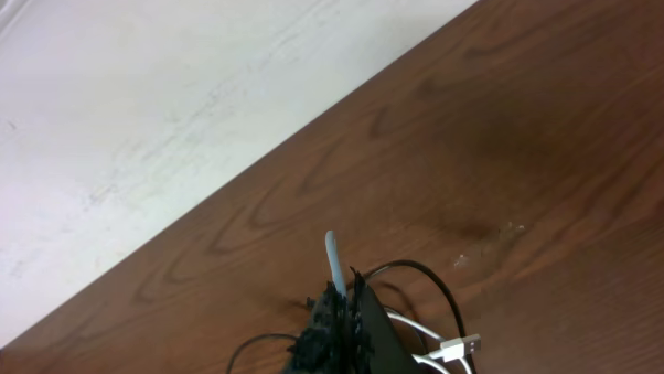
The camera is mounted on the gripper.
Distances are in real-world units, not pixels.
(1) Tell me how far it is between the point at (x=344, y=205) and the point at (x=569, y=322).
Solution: about 28.5 centimeters
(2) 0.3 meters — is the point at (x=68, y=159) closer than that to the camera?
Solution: no
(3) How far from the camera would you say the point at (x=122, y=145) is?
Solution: about 51.2 centimeters
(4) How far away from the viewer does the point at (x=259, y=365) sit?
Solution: about 47.9 centimeters
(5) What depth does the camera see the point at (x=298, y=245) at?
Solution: about 51.6 centimeters
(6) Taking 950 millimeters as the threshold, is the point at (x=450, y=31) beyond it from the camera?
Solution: no
